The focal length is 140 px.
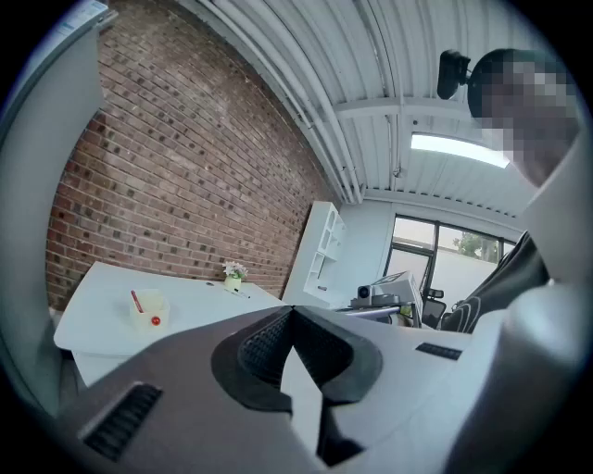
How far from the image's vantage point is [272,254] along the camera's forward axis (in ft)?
4.90

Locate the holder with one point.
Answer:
(148,308)

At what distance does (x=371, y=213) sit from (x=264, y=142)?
2.35 metres

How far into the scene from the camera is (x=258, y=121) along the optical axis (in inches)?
39.74

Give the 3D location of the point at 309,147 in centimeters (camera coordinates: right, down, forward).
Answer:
(19.3, -119.1, 168.2)

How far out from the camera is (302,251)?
171.4 cm

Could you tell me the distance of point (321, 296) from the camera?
1.54 meters

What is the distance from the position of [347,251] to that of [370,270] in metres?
0.54

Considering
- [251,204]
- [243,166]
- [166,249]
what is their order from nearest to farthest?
1. [166,249]
2. [243,166]
3. [251,204]

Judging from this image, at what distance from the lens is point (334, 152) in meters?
1.63

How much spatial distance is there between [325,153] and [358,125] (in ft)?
1.94

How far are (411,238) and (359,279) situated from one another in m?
1.36

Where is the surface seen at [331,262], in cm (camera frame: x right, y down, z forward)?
(63.8, 46.5, 243.1)

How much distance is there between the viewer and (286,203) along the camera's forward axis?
1523mm

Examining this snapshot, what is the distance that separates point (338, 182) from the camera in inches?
89.20

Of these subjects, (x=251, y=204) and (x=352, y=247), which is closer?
(x=251, y=204)

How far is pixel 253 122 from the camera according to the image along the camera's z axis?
970 millimetres

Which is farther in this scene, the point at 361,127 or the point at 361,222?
the point at 361,222
